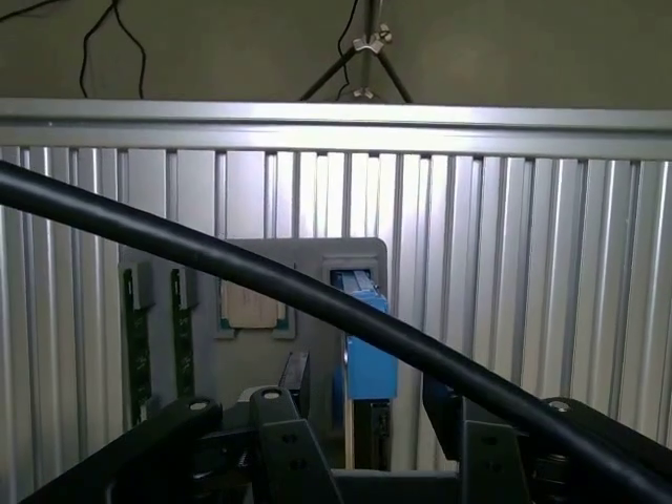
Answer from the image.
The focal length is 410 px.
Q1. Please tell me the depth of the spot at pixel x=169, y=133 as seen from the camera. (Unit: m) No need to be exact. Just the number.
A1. 0.32

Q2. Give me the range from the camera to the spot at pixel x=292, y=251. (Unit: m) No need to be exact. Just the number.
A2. 0.32

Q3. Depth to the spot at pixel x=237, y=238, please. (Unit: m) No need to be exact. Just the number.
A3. 0.32

